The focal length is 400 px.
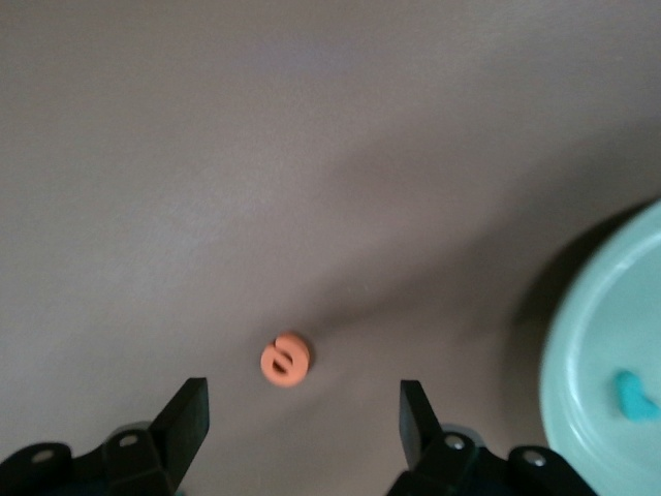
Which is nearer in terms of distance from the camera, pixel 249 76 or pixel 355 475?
pixel 249 76

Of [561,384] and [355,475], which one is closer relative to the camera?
[561,384]

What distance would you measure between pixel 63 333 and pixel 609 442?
0.307 m

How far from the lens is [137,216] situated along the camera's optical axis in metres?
0.213

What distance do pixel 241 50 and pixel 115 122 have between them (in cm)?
7.6

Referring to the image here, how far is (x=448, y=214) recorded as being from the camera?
200mm

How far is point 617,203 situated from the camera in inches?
7.60

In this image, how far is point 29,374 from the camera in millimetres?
234

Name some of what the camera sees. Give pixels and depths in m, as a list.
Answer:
- green plate (599, 350): 0.201 m

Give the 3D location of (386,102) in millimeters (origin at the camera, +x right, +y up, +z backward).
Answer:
(26, 71, -194)

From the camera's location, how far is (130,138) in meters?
0.206

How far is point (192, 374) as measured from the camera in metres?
0.226

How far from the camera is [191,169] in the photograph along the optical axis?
0.678 feet

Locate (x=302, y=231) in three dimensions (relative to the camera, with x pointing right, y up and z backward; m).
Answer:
(-0.016, 0.009, -0.208)

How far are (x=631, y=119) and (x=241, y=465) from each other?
0.275 m

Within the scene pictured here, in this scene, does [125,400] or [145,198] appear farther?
[125,400]

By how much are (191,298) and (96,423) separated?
0.102m

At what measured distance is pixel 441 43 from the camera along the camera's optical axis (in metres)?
0.187
